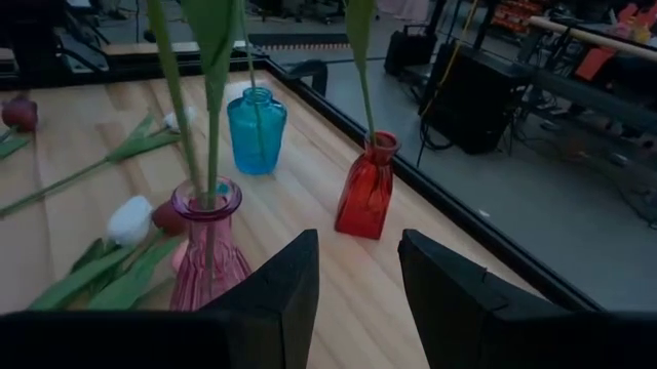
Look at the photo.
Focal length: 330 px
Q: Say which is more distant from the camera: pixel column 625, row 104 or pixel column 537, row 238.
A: pixel column 625, row 104
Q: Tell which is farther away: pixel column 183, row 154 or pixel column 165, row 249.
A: pixel column 183, row 154
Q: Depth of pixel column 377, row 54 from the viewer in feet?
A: 11.9 ft
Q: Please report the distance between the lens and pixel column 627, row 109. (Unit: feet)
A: 6.6 ft
